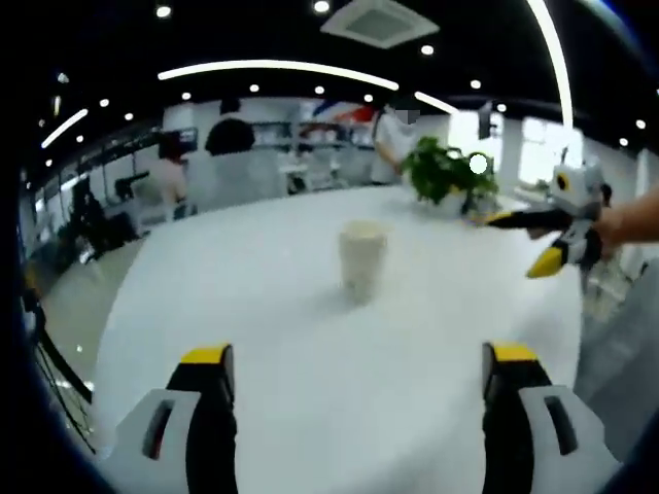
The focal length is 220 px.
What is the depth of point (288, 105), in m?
4.195
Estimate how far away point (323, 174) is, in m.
2.843
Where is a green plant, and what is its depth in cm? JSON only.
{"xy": [440, 172], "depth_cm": 67.0}
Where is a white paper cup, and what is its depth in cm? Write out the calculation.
Pixel: (362, 239)
Opposite edges: (341, 260), (383, 263)
Size in pixels = √((383 − 341)² + (263 − 260)²) = 42 px
Real size ≈ 6.1 cm
Distance from the camera = focal length × real size ÷ size in pixels = 220 × 6.1 ÷ 42 = 32.0 cm
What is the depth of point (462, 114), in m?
4.382
